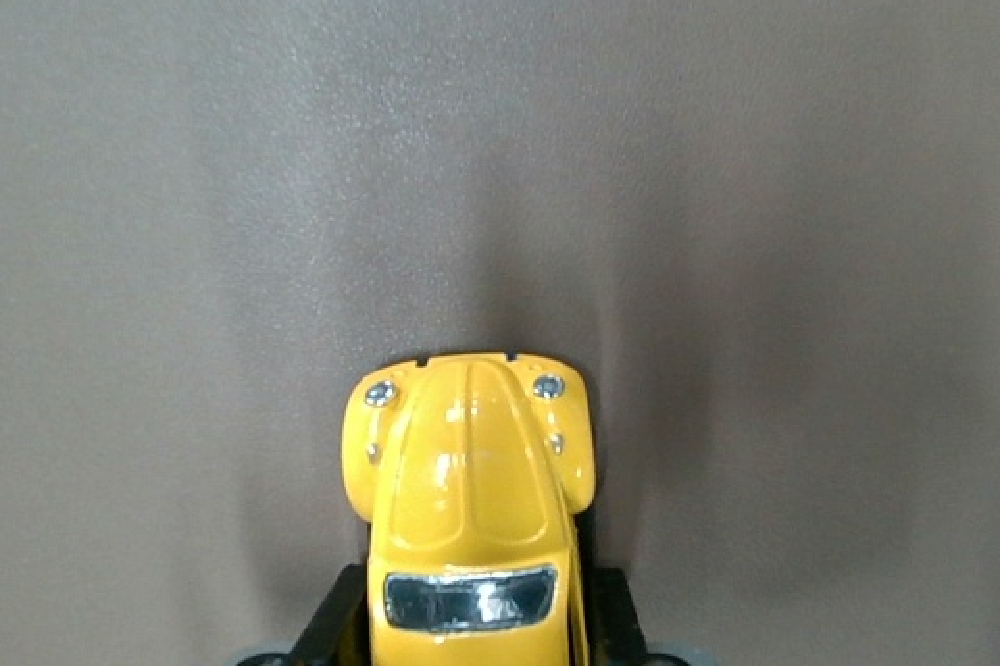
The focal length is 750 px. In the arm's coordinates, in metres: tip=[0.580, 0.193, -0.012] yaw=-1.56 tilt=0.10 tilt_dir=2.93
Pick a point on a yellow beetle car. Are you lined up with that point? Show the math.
Yellow beetle car: at (470, 455)
Spot straight below the gripper: (482, 606)
Gap right in the picture ≈ 0.003 m
Gap up in the picture ≈ 0.047 m
Picture right, in the arm's axes = (cos(yaw), sin(yaw)) = (cos(-1.56), sin(-1.56)) = (0.011, -1.000)
Picture up, in the arm's axes = (-sin(yaw), cos(yaw)) = (1.000, 0.011)
Move = gap right · picture right + gap up · picture up = 0.003 · (0.011, -1.000) + 0.047 · (1.000, 0.011) = (0.047, -0.002) m
New position = tip + move = (0.580, 0.193) + (0.047, -0.002) = (0.627, 0.191) m
Distance to move = √(0.047² + (-0.002)²) = 0.047 m
Lined up (within 0.02 m)? 0.047 ≥ 0.02, so no
